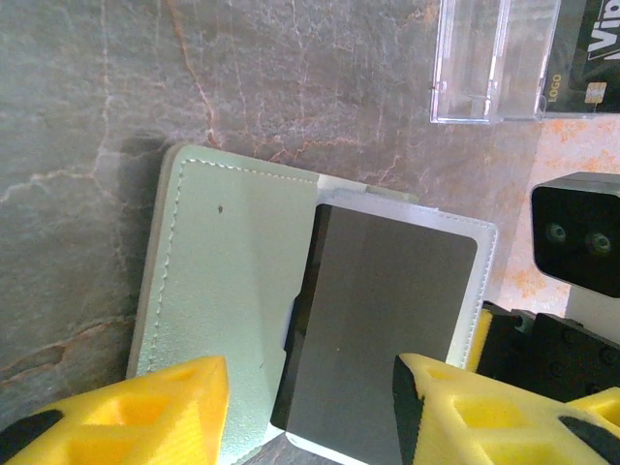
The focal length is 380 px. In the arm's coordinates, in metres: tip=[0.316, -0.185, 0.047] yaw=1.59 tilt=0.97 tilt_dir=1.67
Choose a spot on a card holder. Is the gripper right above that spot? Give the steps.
Card holder: pixel (232, 251)
Where the gripper would land: (232, 337)
Gap right in the picture ≈ 0.003 m
Gap up in the picture ≈ 0.026 m
Picture right, in the arm's axes = (cos(yaw), sin(yaw)) = (cos(1.59), sin(1.59)) = (-0.019, 1.000)
Picture up, in the arm's axes = (-sin(yaw), cos(yaw)) = (-1.000, -0.019)
Move = gap right · picture right + gap up · picture up = 0.003 · (-0.019, 1.000) + 0.026 · (-1.000, -0.019) = (-0.026, 0.003) m
Goal = tip + move = (0.316, -0.185) + (-0.026, 0.003) = (0.290, -0.182) m
Distance to move = √((-0.026)² + 0.003²) = 0.026 m
Lined up (within 0.02 m)? 0.026 ≥ 0.02, so no
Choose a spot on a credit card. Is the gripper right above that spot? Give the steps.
Credit card: pixel (397, 290)
Where the gripper would land: (232, 337)
Gap right in the picture ≈ 0.044 m
Gap up in the picture ≈ 0.003 m
Picture right, in the arm's axes = (cos(yaw), sin(yaw)) = (cos(1.59), sin(1.59)) = (-0.019, 1.000)
Picture up, in the arm's axes = (-sin(yaw), cos(yaw)) = (-1.000, -0.019)
Move = gap right · picture right + gap up · picture up = 0.044 · (-0.019, 1.000) + 0.003 · (-1.000, -0.019) = (-0.004, 0.044) m
Goal = tip + move = (0.316, -0.185) + (-0.004, 0.044) = (0.312, -0.141) m
Distance to move = √((-0.004)² + 0.044²) = 0.044 m
Lined up (within 0.02 m)? 0.044 ≥ 0.02, so no
